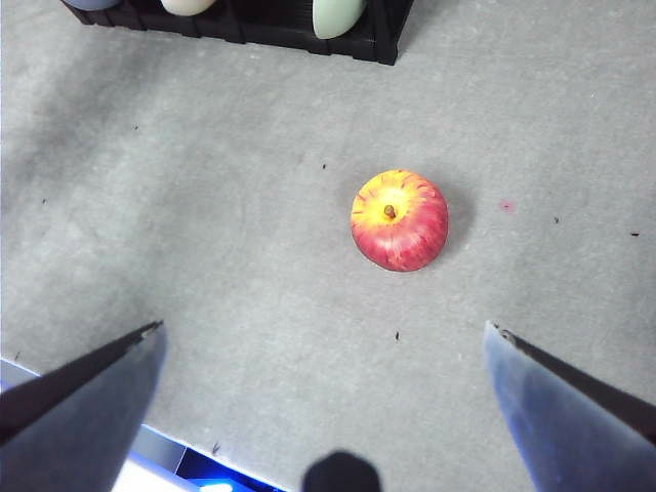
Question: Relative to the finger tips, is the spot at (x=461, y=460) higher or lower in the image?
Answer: lower

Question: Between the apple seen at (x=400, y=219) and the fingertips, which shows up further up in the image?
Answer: the apple seen at (x=400, y=219)

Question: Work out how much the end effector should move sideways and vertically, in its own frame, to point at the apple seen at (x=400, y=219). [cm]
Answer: right 4.5 cm and down 2.7 cm

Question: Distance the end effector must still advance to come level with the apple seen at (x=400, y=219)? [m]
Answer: 0.189 m

